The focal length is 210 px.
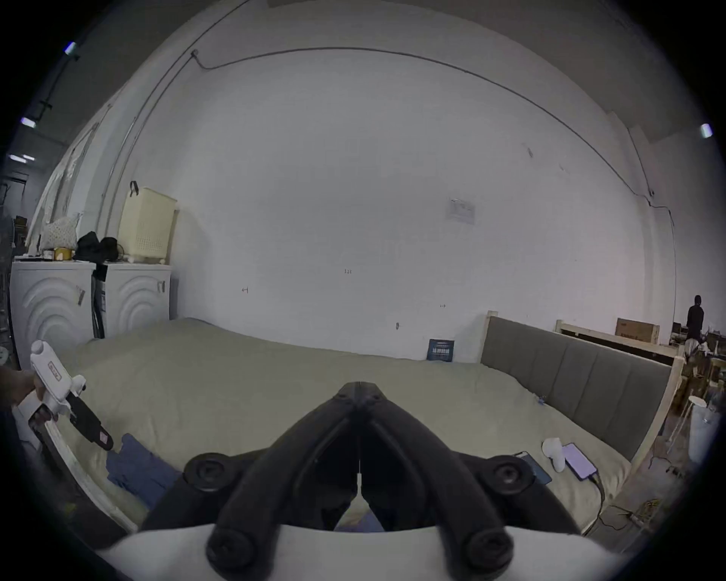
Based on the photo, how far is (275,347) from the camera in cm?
106.7

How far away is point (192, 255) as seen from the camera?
1.21 metres

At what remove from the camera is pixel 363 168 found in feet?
4.04

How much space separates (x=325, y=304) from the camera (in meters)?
1.25

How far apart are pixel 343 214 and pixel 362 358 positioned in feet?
2.77

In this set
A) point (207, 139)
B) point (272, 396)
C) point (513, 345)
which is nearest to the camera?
point (272, 396)

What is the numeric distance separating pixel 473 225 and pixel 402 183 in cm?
54.8

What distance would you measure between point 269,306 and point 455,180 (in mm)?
1474

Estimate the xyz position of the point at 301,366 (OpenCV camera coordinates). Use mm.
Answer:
(-274, 336, 892)

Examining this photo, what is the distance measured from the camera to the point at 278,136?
1.19 meters

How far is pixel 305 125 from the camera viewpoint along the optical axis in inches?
47.08

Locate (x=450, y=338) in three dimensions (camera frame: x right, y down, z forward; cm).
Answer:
(56.4, 30.5, 129.2)

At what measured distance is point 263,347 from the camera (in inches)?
40.88

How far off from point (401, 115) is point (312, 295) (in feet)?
4.74

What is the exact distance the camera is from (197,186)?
1.18 m

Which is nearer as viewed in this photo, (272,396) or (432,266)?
(272,396)

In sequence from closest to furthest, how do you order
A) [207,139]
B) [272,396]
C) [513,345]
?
[272,396] < [513,345] < [207,139]

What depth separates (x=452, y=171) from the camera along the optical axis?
1.25 meters

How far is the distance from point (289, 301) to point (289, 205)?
23.37 inches

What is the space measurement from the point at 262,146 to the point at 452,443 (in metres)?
1.88

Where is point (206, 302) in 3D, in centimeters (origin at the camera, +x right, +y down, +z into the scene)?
(-107.2, 7.6, 122.1)

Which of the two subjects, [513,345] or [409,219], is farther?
[409,219]

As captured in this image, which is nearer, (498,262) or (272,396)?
(272,396)
